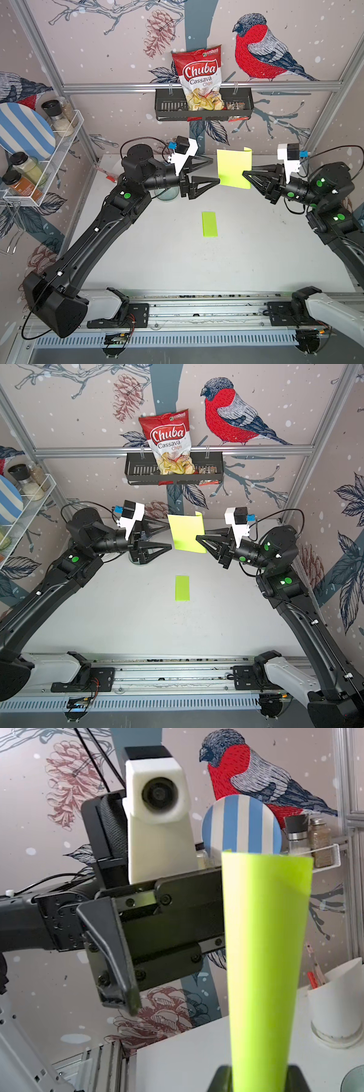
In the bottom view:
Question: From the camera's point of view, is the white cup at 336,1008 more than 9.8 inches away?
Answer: Yes

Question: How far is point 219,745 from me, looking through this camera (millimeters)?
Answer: Looks like 730 millimeters.

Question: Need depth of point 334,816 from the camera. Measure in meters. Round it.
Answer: That's 0.80 meters.

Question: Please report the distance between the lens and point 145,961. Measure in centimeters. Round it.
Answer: Point 145,961 sits about 23 centimeters away.

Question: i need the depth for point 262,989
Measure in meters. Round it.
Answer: That's 0.07 meters.

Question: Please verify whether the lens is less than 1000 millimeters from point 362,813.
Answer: Yes

